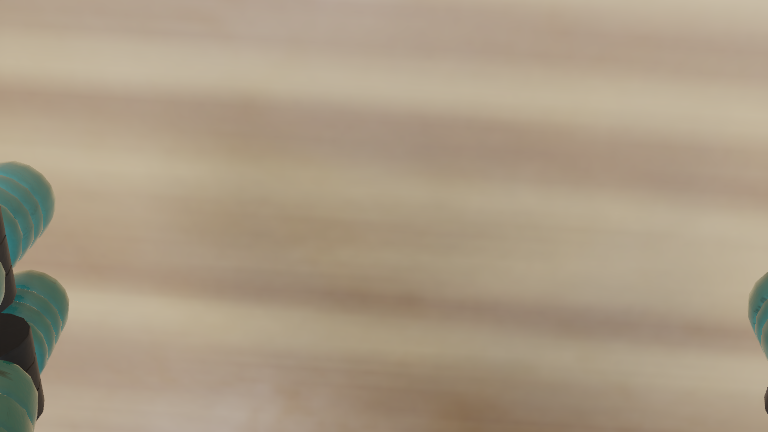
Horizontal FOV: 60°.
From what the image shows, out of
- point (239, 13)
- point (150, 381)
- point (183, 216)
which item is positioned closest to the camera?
point (239, 13)

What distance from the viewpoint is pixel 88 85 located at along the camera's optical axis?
196mm

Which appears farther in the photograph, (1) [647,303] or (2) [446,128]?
(1) [647,303]

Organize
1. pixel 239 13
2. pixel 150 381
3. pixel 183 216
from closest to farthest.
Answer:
pixel 239 13 < pixel 183 216 < pixel 150 381

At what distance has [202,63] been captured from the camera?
0.192 meters

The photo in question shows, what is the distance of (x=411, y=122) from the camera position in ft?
0.647

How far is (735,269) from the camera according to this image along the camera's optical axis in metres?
0.213

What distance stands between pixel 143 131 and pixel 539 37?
0.121 metres

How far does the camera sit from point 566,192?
0.204 metres

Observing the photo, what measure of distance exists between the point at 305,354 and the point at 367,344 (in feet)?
0.073

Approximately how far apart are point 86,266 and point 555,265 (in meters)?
0.155

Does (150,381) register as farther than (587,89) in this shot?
Yes

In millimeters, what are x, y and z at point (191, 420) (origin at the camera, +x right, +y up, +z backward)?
(-71, -76, -245)

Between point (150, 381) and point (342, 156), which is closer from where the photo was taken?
point (342, 156)

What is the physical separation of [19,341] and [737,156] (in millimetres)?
192

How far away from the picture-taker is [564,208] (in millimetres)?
206

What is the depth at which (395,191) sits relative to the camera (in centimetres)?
20.6

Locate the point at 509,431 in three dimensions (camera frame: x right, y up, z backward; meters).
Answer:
(0.046, -0.079, -0.242)

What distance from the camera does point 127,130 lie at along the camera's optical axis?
201 mm

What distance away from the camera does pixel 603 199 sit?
0.205 meters

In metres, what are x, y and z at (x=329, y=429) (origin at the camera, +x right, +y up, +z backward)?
(-0.020, -0.079, -0.244)

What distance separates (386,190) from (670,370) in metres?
0.118

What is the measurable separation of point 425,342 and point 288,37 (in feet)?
0.363
